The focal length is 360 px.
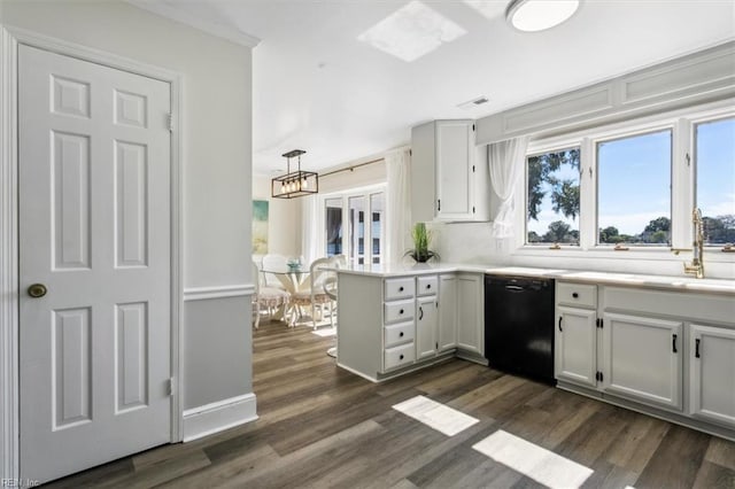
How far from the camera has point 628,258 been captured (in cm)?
299

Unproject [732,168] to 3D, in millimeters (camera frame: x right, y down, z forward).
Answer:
(2576, -539, 2529)

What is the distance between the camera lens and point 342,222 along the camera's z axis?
21.2 feet

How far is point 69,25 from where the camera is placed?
1760 mm

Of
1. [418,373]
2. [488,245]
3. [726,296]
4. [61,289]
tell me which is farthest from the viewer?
[488,245]

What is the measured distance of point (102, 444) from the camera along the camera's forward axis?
6.08 feet

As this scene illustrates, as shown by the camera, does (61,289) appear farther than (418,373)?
No

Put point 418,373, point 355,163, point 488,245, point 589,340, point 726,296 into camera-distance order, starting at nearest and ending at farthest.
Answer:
1. point 726,296
2. point 589,340
3. point 418,373
4. point 488,245
5. point 355,163

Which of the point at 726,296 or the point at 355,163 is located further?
the point at 355,163

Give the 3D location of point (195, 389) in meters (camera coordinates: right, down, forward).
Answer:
(-1.03, 0.87, 2.14)

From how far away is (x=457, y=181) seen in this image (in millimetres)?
3799

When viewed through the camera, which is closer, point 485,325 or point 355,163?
point 485,325

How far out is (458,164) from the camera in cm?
380

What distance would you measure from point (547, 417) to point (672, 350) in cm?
89

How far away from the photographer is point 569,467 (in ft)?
6.09

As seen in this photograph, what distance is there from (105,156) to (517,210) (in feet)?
11.4

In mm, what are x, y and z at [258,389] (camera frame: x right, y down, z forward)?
(-851, 1139, 2809)

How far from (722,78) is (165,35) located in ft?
11.4

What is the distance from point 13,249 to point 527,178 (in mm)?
3982

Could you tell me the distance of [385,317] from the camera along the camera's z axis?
9.82 ft

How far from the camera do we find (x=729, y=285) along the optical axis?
2.21m

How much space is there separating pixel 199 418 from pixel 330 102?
9.08 ft

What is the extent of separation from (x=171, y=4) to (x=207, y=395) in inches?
88.7
